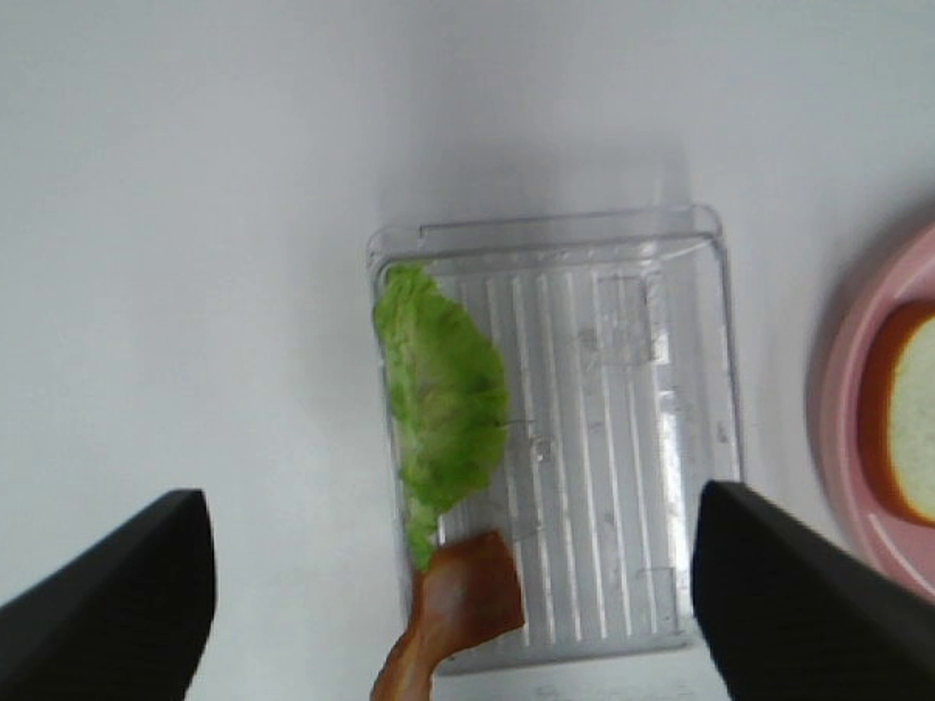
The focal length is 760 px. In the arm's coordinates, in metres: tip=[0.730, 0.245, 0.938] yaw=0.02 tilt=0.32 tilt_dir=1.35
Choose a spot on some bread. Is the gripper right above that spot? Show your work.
Bread: at (904, 410)
Spot straight below the gripper: (408, 407)
Gap right in the image ≈ 0.206 m
Gap up in the image ≈ -0.003 m
Image right, in the arm's axes = (cos(yaw), sin(yaw)) = (cos(0.02), sin(0.02)) = (1.000, 0.020)
Image up, in the arm's axes = (-sin(yaw), cos(yaw)) = (-0.020, 1.000)
Move = gap right × image right + gap up × image up = 0.206 × (1.000, 0.020) + (-0.003) × (-0.020, 1.000) = (0.206, 0.001) m
Goal = tip + move = (0.730, 0.245) + (0.206, 0.001) = (0.936, 0.246) m
Length of the move = √(0.206² + 0.001²) = 0.206 m
Lined up (within 0.02 m)? 0.206 ≥ 0.02, so no
